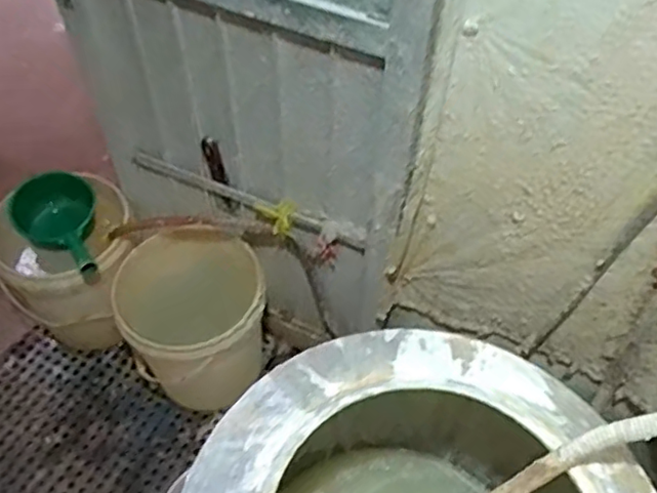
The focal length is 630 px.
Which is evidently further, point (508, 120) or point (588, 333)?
point (588, 333)

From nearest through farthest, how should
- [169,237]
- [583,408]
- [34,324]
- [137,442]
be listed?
[583,408], [169,237], [137,442], [34,324]

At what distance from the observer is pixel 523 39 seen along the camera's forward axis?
0.814 metres

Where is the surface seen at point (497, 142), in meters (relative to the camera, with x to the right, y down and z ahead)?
(0.259, -0.159, 0.962)

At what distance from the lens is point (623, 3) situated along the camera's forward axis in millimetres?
732

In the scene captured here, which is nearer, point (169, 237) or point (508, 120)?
point (508, 120)

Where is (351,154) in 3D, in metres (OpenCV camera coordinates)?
(0.039, -0.161, 1.097)

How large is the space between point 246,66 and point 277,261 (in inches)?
24.05

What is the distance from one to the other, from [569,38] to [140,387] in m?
1.350

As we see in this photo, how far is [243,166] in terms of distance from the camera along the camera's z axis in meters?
1.273

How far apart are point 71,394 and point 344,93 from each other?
46.22 inches

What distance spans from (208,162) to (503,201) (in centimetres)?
61.8

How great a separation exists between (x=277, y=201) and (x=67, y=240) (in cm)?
61.0

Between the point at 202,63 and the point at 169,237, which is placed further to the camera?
the point at 169,237

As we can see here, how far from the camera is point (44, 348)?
177.1cm

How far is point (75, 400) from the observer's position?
167.1cm

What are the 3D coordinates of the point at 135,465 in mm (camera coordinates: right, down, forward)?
(-478, 545, 1548)

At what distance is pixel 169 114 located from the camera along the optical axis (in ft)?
4.300

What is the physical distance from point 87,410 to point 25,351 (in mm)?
281

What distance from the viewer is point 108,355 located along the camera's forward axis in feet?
5.705

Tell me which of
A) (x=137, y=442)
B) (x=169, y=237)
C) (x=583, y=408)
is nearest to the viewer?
(x=583, y=408)

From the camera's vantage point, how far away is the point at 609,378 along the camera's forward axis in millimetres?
1248

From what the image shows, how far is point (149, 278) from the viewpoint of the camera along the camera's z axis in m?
1.462
